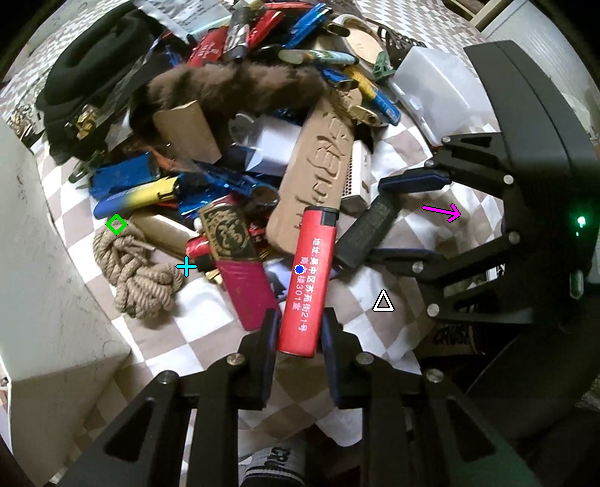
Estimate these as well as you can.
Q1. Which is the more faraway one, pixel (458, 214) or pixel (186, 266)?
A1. pixel (458, 214)

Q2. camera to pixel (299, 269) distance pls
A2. 10.4 centimetres

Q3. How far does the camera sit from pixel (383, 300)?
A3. 12.8 centimetres

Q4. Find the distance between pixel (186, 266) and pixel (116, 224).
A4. 5.2 centimetres

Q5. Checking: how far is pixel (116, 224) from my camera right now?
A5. 10.2 centimetres

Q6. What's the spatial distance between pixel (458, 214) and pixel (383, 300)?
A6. 10.1 centimetres

